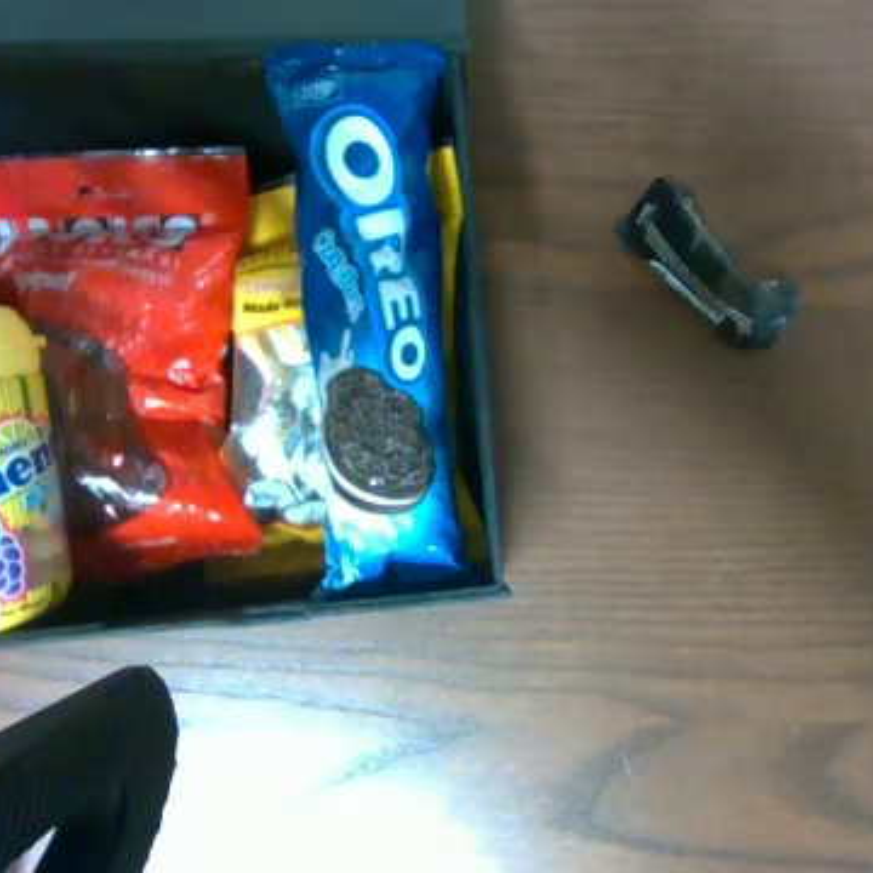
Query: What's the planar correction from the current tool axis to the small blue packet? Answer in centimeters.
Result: 6.2cm left, 6.7cm up
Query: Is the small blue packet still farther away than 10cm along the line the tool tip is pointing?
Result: yes
